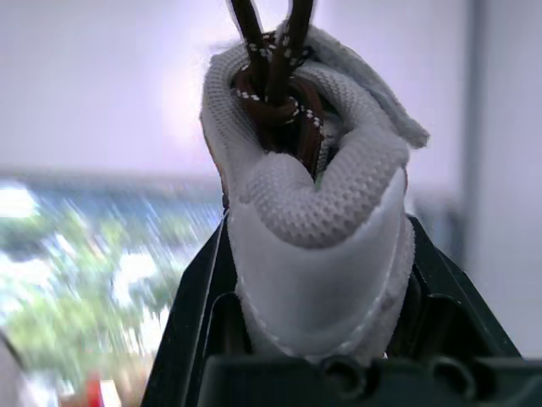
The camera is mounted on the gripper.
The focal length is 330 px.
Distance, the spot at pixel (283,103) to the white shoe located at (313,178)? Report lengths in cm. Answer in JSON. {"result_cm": 1.8}
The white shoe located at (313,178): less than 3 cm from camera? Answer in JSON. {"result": false}
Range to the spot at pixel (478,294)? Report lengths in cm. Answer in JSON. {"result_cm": 6.5}
